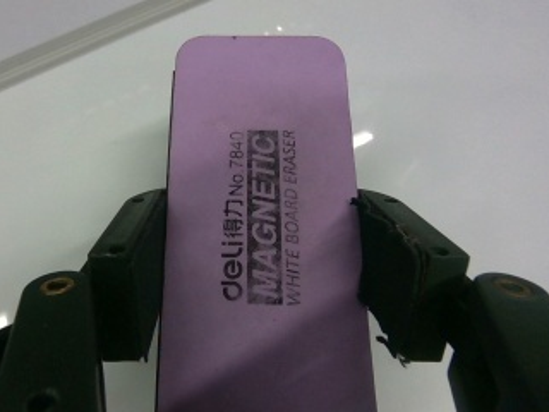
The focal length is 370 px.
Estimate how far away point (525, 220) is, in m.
0.145
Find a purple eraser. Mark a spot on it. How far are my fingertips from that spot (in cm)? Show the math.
Where the fingertips would meet: at (256, 231), depth ≈ 11.4 cm
Purple eraser: at (263, 344), depth ≈ 7.9 cm
Ahead = object depth - fingertip depth = 7.9 - 11.4 = -3.5 cm
Right of the fingertips ≈ -0.1 cm
Down from the fingertips ≈ 2.2 cm
Distance = √(ahead² + right² + down²) = √((-3.5)² + (-0.1)² + 2.2²) = 4.1 cm
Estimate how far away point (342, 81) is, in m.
0.097
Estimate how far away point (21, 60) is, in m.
0.187
